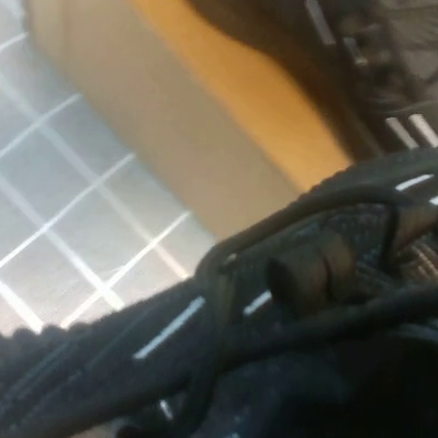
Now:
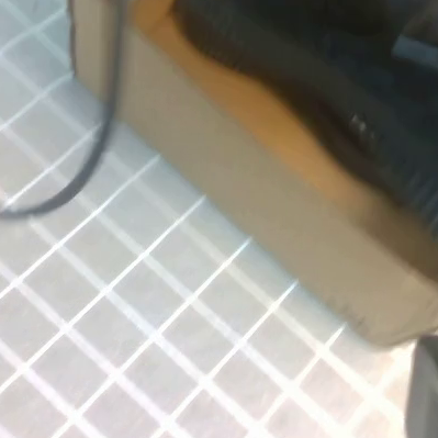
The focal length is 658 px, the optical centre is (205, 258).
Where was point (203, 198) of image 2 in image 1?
[190, 208]
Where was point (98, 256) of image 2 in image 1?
[47, 282]
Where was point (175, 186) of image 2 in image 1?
[153, 191]
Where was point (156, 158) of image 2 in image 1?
[131, 153]
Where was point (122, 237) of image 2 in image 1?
[80, 258]
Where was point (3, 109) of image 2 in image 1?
out of view
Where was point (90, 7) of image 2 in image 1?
out of view
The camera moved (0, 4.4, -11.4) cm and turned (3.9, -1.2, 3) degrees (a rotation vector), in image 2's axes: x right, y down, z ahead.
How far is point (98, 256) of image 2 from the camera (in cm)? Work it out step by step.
Same point in image 1: (47, 282)
Lens distortion: small
Without the rotation = (47, 282) rotated by (-3.9, 1.2, -3) degrees = (63, 335)
Parallax in y = 335 - 256 = 79 px
Pixels from centre = 335 - 258 = 77 px
Depth = (focal length * move down - pixels from centre * move ahead) / parallax = (658 * 4.4 - 77 * (-11.4)) / 79 = (2895.2 - (-877.8)) / 79 = 3773 / 79 = 47.8 cm
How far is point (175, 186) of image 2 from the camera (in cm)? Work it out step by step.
Same point in image 1: (153, 191)
Lens distortion: small
Without the rotation = (153, 191) rotated by (-3.9, 1.2, -3) degrees = (165, 238)
Parallax in y = 238 - 186 = 52 px
Pixels from centre = 238 - 258 = -20 px
Depth = (focal length * move down - pixels from centre * move ahead) / parallax = (658 * 4.4 - (-20) * (-11.4)) / 52 = (2895.2 - 228) / 52 = 2667.2 / 52 = 51.3 cm
